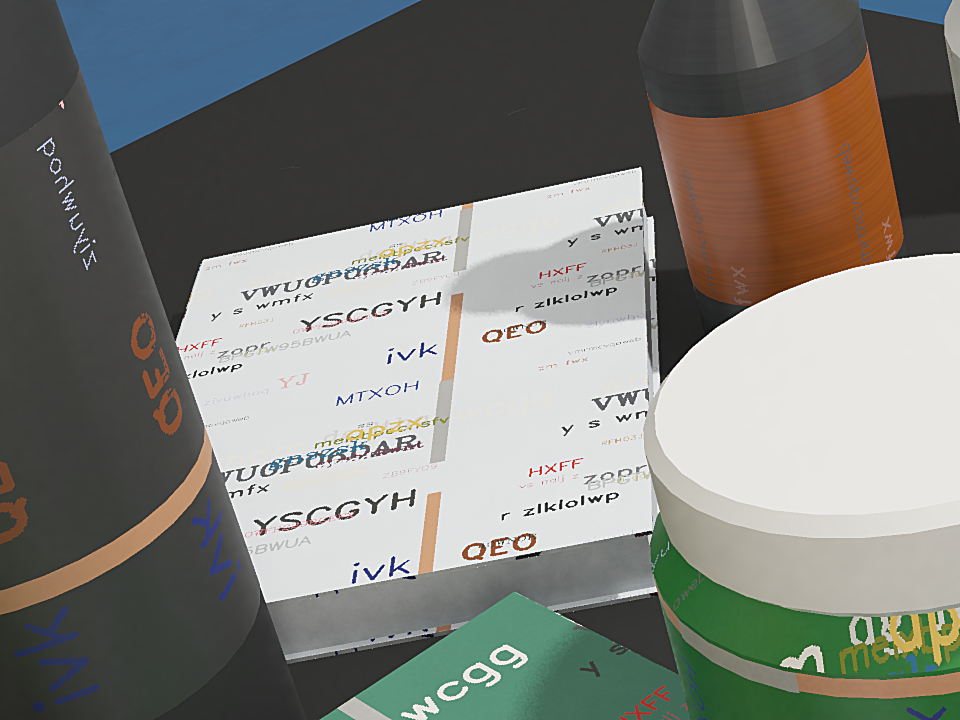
(1) What's the camera depth reading for pixel <824, 415>? Answer in a sentence.
Solution: It's 31.7 cm away.
(2) How far away from the viewer does the book seen at <437, 412> sit? Answer in a sentence.
Solution: I'd estimate 57.5 cm.
(3) Pixel <240, 362> or pixel <770, 416>, farther from camera? Answer in a sentence.
Solution: Pixel <240, 362> is further away.
